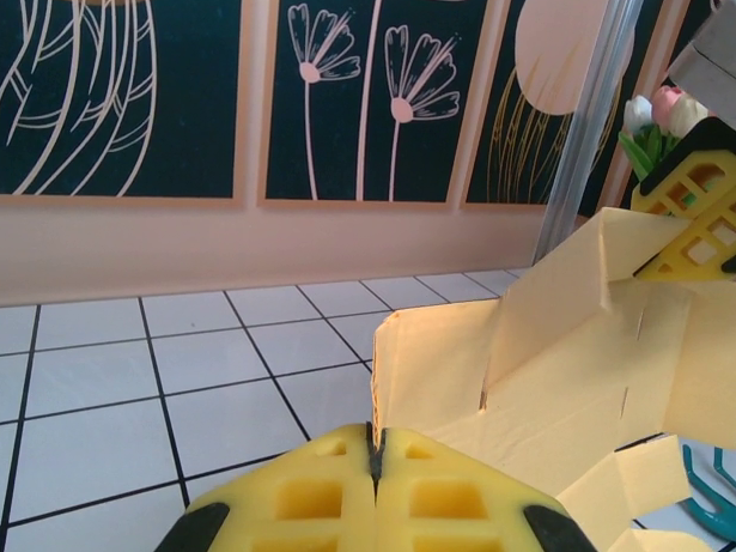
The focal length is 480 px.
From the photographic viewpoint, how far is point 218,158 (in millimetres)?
585

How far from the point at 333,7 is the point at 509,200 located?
44.8cm

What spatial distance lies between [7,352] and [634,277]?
50.5cm

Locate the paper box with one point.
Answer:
(564, 349)

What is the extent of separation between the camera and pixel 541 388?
17.0 cm

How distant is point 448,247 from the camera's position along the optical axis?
0.82m

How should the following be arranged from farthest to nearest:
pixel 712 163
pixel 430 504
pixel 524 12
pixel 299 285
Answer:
pixel 524 12 → pixel 299 285 → pixel 712 163 → pixel 430 504

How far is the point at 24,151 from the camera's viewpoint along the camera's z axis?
490 millimetres

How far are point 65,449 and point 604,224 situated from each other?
37.7 centimetres

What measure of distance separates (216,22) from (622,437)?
555mm

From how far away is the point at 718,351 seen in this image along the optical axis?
25.2 centimetres

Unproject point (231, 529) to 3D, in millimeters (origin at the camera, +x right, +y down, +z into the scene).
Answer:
(-17, 32, 59)

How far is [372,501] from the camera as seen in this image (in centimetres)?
6.5

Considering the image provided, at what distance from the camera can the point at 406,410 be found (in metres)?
0.12

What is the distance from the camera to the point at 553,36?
0.76 metres

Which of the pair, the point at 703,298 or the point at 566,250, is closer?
the point at 566,250

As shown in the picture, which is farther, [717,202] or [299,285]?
[299,285]

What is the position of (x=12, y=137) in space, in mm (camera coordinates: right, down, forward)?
(-363, -142, 481)
